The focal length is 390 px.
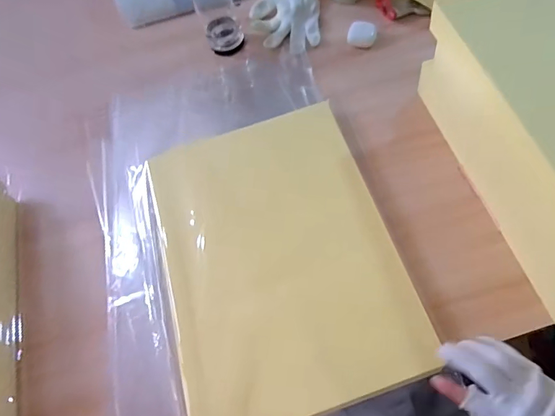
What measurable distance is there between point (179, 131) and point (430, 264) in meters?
0.447

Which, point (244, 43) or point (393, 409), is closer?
point (393, 409)

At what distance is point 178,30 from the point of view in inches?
30.66

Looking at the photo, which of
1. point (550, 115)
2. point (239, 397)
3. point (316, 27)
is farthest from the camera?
point (316, 27)

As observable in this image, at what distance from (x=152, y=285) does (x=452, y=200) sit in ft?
1.415

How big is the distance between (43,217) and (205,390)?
0.384 metres

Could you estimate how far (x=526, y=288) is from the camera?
468 millimetres

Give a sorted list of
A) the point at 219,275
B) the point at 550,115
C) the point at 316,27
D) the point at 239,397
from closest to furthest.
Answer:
the point at 239,397 < the point at 219,275 < the point at 550,115 < the point at 316,27

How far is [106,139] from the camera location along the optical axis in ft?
2.258

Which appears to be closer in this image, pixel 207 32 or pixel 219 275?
pixel 219 275

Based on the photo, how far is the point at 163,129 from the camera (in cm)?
67.4

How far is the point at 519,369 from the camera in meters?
0.382

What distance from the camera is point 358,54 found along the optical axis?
0.684 metres

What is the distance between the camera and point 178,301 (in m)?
0.514

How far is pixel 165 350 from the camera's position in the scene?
504 millimetres

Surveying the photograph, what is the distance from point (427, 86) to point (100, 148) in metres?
0.530

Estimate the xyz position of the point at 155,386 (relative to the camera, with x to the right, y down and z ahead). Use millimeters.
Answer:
(-147, 218, 488)

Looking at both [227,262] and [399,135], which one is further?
[399,135]

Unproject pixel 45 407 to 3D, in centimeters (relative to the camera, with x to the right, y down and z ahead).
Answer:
(-30.0, 26.1, 53.6)

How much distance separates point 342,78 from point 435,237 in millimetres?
315

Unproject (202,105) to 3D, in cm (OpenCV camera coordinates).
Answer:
(-12.5, -17.3, 68.5)

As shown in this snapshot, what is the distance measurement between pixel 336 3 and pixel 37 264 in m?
0.666

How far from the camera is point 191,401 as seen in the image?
1.500 feet
